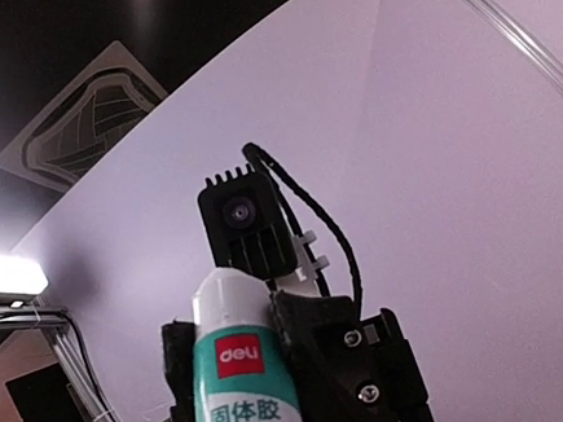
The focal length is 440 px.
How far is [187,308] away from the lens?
69.7cm

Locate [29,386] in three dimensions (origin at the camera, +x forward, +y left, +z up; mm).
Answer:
(729, 504, -350)

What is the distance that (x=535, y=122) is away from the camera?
66.4cm

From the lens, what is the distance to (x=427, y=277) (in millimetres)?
645

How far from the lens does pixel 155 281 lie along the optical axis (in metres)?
0.716

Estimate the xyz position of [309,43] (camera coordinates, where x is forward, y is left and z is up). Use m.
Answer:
(0.760, -0.054, 0.304)

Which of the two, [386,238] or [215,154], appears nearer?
[386,238]

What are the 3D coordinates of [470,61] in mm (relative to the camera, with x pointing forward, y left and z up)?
(704, -338, 266)

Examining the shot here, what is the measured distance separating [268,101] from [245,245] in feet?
1.947

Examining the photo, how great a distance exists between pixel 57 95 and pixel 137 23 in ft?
1.738

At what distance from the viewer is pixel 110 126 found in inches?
91.64

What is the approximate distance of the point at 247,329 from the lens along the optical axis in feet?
0.316

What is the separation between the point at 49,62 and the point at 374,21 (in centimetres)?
163.3

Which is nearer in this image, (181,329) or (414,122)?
(181,329)

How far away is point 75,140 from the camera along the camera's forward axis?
2.241 meters

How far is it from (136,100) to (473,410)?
224.6 cm

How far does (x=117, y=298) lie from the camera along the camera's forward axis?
0.722 m

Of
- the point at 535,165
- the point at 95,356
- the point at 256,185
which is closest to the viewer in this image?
the point at 256,185

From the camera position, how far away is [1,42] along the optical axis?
151.2cm

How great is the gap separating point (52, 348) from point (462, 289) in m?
0.728

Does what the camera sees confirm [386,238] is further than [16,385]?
No

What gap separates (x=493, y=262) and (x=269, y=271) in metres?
0.558

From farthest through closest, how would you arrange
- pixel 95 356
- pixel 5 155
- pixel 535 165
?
pixel 5 155 → pixel 95 356 → pixel 535 165
